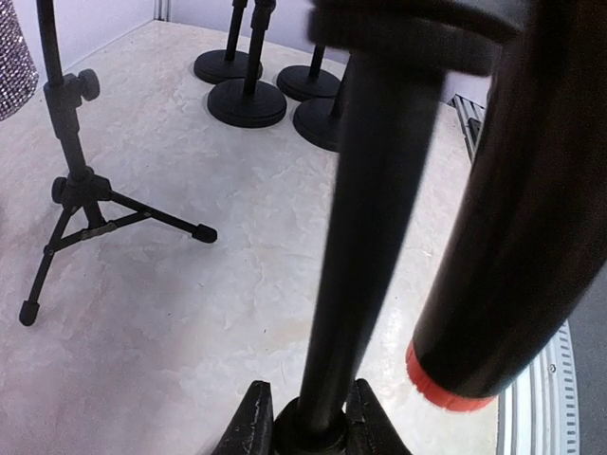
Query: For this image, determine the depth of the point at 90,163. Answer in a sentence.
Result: The point at 90,163 sits 32.2cm from the camera.
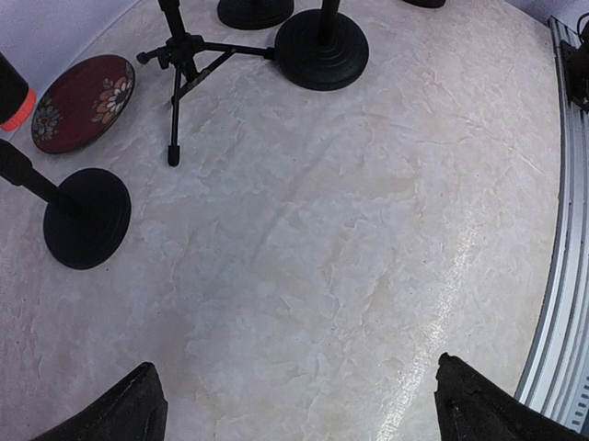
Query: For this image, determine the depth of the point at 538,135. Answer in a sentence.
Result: The point at 538,135 sits 34.8cm from the camera.
